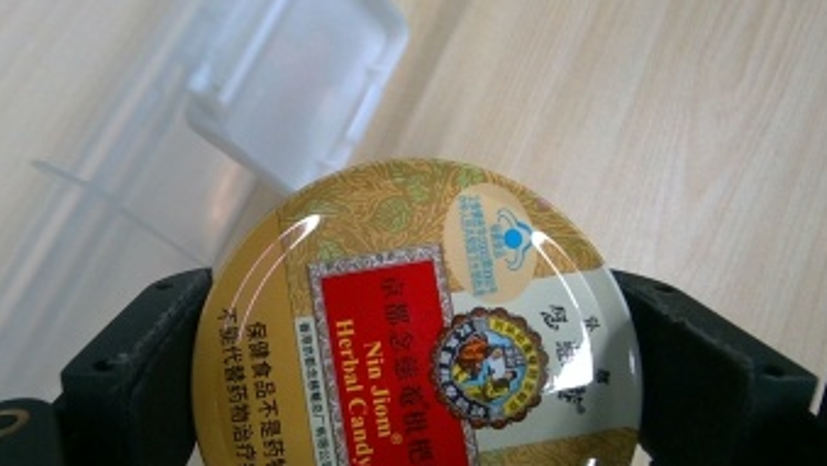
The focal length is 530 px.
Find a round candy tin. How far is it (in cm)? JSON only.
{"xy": [418, 396], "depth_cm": 7.6}
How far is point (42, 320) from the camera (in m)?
0.207
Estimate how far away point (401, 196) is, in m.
0.079
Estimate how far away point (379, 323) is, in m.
0.076
